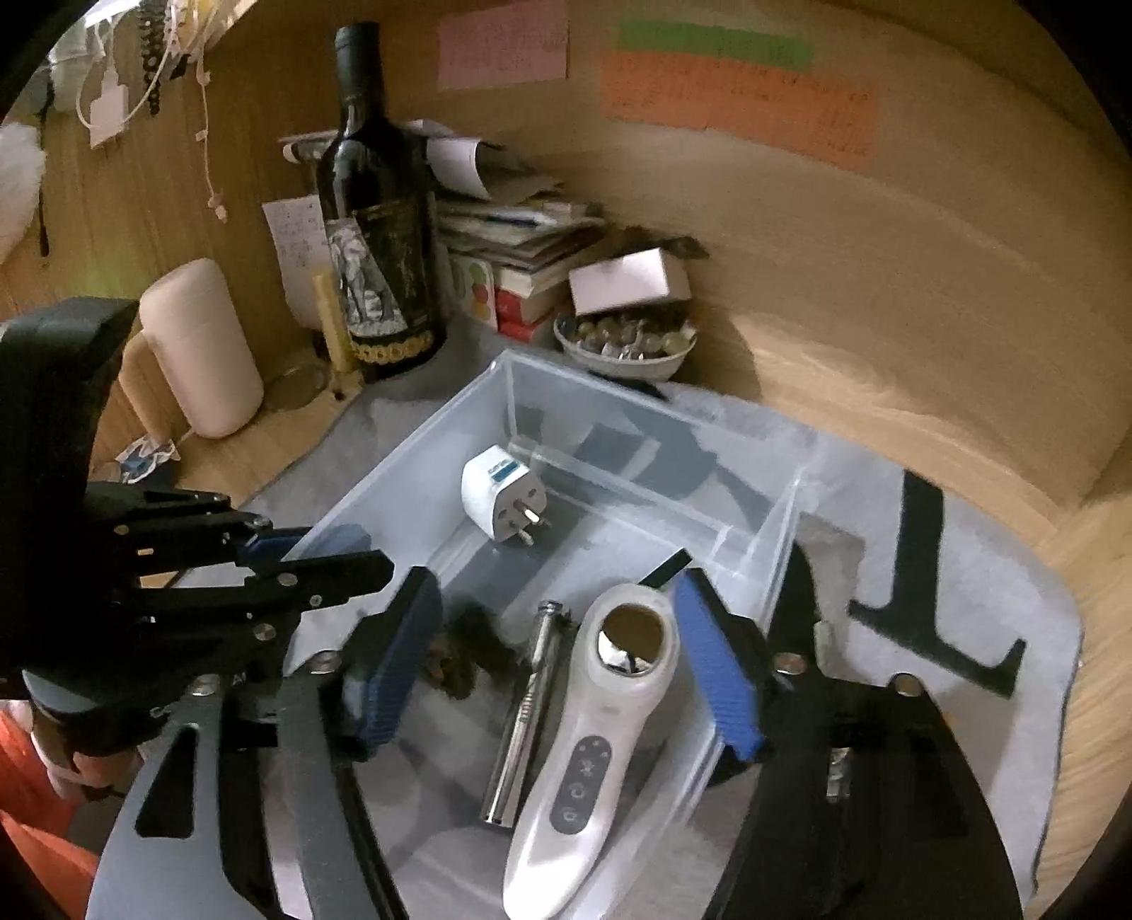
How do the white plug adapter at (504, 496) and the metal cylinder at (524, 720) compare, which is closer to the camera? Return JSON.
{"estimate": "metal cylinder"}
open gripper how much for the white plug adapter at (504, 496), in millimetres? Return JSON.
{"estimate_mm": 47}
